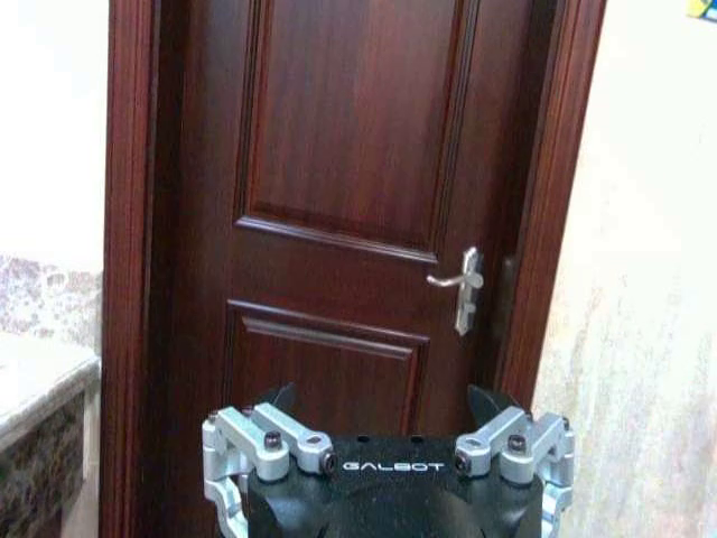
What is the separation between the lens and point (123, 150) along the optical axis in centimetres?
60.0

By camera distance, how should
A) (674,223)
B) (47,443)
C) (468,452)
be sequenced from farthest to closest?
1. (674,223)
2. (47,443)
3. (468,452)

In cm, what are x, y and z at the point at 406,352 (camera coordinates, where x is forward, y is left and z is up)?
(77.0, -9.0, -12.5)

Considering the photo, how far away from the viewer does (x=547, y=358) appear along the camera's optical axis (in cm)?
68.6

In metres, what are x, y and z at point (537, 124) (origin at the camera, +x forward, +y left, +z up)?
(0.645, -0.310, 0.199)

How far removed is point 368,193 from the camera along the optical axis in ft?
2.394

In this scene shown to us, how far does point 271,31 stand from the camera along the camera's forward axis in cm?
68.7

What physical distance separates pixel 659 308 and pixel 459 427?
41.8cm

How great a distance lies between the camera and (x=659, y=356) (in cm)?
69.3

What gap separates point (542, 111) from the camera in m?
0.636

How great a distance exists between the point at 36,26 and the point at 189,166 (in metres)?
0.267

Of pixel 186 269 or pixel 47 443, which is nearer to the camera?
pixel 47 443

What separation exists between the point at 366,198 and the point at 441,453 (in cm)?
62.3

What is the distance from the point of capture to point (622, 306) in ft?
2.224

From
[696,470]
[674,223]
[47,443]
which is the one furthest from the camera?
[696,470]

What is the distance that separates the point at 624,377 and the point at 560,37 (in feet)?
1.600

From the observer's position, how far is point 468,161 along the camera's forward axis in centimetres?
72.7

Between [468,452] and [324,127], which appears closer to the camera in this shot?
[468,452]

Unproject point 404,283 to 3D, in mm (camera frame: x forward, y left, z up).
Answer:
(752, -86, -15)

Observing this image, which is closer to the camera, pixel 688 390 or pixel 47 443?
pixel 47 443

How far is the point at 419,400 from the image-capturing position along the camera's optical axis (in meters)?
0.784

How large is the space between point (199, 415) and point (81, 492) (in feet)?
0.732

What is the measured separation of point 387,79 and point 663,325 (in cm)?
63.6
